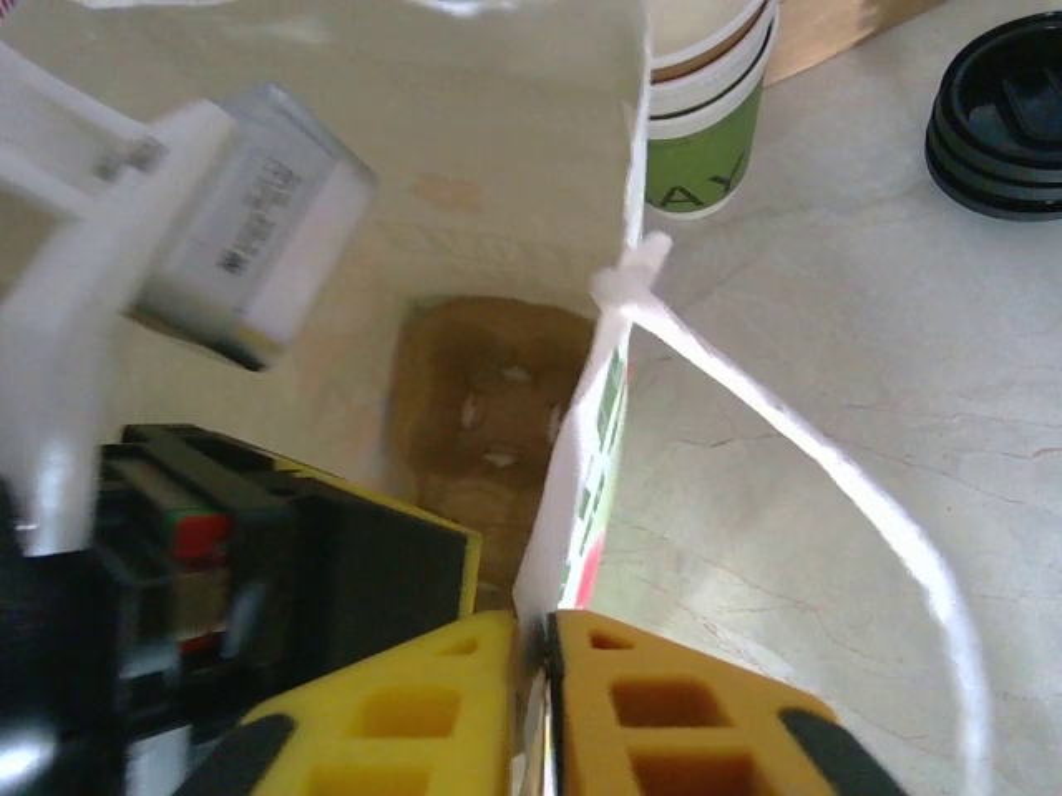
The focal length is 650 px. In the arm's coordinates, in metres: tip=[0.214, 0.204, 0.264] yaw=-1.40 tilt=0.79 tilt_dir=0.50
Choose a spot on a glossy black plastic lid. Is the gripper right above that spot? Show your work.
Glossy black plastic lid: at (993, 136)
Going straight down, the gripper lands at: (687, 602)
Error right in the image ≈ 0.152 m
Error up in the image ≈ 0.201 m
Image right, in the arm's axes = (cos(yaw), sin(yaw)) = (cos(-1.40), sin(-1.40)) = (0.170, -0.985)
Image up, in the arm's axes = (-sin(yaw), cos(yaw)) = (0.985, 0.170)
Move = error right · image right + error up · image up = 0.152 · (0.170, -0.985) + 0.201 · (0.985, 0.170) = (0.224, -0.116) m
New position = tip + move = (0.214, 0.204) + (0.224, -0.116) = (0.438, 0.088) m
Length of the move = √(0.224² + (-0.116)²) = 0.252 m
Lined up (within 0.02 m)? 0.252 ≥ 0.02, so no
